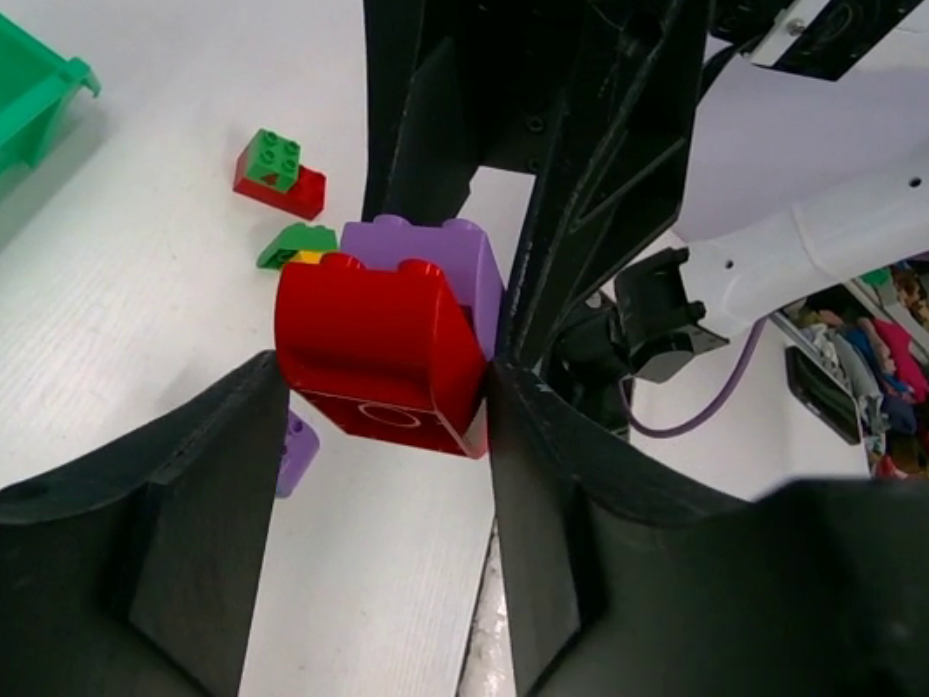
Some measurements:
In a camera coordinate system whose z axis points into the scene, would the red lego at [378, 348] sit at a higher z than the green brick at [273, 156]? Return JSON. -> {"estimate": "no"}
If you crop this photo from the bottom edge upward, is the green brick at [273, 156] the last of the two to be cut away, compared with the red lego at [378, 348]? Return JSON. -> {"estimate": "yes"}
